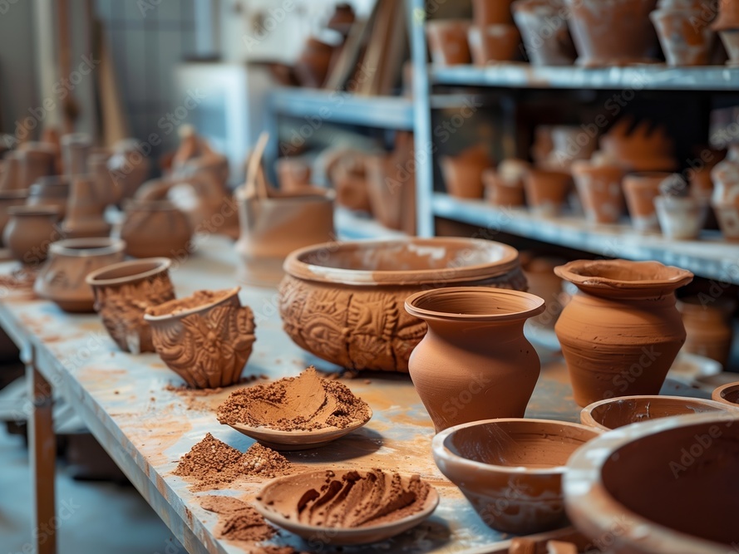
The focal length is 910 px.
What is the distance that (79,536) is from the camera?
3.47 meters

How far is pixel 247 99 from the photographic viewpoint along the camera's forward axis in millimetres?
6350

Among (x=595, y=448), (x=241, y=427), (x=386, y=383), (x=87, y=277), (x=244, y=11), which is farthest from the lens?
(x=244, y=11)

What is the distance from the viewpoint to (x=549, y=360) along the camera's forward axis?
7.86ft

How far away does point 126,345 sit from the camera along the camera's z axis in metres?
2.51

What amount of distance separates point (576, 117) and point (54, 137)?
3055 mm

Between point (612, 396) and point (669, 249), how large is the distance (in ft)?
4.29

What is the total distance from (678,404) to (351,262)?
1.14m

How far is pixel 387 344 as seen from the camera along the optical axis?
2119 mm

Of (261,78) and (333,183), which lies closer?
(333,183)

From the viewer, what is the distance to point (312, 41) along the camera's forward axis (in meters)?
5.80

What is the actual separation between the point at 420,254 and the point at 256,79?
4.11 m

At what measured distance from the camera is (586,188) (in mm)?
3529

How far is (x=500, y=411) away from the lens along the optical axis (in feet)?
5.67

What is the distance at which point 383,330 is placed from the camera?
2.10 metres

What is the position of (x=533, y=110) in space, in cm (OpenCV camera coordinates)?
(83, -84, 463)

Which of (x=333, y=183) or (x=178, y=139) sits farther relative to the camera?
(x=178, y=139)

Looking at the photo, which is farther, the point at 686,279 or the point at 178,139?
the point at 178,139

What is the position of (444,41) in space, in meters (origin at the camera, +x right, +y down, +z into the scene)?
(0.33, -1.04, 4.01)

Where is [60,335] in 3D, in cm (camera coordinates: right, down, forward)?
(-91, 17, 270)

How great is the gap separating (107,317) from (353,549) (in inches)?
53.0

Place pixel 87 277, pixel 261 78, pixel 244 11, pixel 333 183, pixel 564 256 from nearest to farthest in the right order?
1. pixel 87 277
2. pixel 564 256
3. pixel 333 183
4. pixel 261 78
5. pixel 244 11

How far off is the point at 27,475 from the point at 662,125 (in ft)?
10.3
